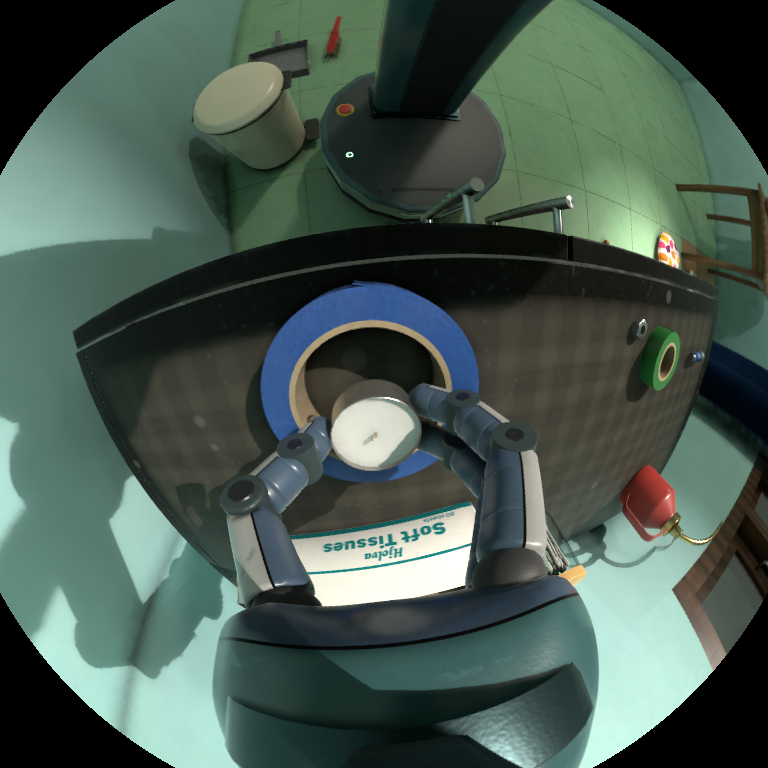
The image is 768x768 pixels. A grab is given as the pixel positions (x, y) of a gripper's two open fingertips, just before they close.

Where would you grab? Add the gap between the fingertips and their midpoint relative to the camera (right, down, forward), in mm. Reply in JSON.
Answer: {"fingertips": [[631, 345], [641, 309]], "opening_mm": 33, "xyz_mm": [219, -49, 149]}

